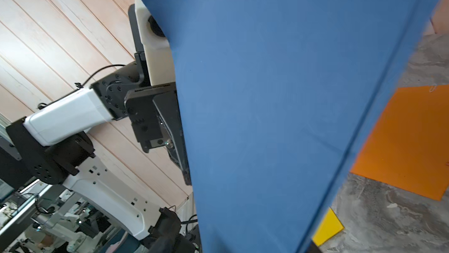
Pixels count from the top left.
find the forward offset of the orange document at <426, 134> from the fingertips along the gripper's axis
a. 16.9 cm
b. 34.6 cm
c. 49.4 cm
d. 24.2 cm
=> d
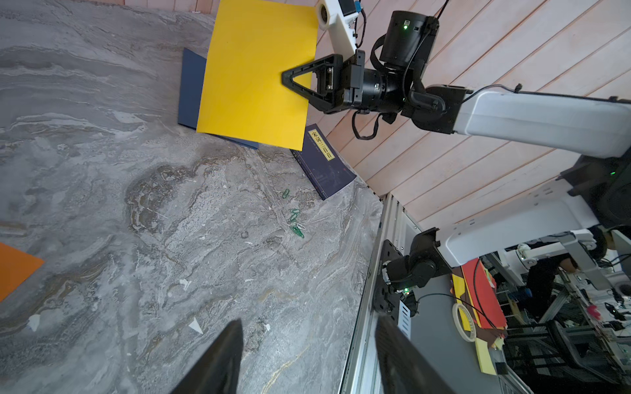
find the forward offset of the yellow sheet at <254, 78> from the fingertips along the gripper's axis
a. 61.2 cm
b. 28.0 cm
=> b
